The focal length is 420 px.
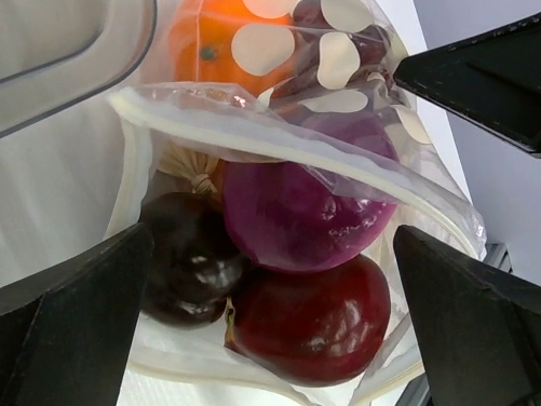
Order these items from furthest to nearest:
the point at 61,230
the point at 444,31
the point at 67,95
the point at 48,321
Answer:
the point at 444,31
the point at 61,230
the point at 67,95
the point at 48,321

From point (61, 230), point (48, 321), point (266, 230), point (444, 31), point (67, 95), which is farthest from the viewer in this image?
point (444, 31)

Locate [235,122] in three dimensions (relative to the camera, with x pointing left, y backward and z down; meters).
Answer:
(0.010, -0.126, -0.024)

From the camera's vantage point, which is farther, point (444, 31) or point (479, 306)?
point (444, 31)

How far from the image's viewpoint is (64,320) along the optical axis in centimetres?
9.1

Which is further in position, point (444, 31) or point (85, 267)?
point (444, 31)

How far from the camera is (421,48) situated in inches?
21.32

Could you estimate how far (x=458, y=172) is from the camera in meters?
0.569

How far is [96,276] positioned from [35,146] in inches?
4.95

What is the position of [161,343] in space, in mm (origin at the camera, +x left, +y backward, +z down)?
(54, -214, 70)

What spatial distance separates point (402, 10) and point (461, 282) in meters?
0.508

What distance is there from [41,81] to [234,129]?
0.196 feet

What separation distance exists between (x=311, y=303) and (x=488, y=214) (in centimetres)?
58.7

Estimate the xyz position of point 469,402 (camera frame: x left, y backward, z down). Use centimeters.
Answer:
(-4.5, -9.6, 4.5)

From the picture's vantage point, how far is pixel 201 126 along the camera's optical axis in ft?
0.399

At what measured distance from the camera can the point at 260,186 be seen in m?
0.166

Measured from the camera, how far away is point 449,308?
105mm

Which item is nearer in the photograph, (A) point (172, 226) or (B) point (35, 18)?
(A) point (172, 226)

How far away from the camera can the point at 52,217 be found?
202 millimetres

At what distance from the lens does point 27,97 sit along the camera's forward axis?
120 millimetres

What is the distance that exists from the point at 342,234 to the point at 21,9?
18.9 centimetres

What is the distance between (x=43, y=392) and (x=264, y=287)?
0.115m

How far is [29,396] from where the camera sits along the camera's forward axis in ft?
0.259
